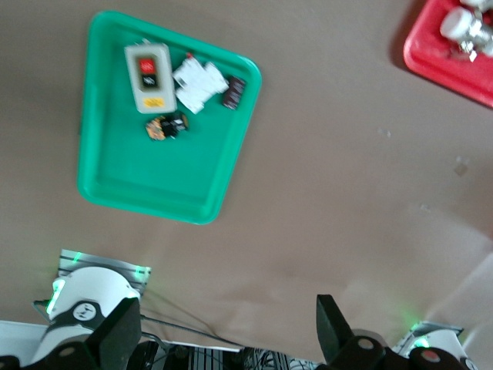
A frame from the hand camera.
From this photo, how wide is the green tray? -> About 26.6 cm.
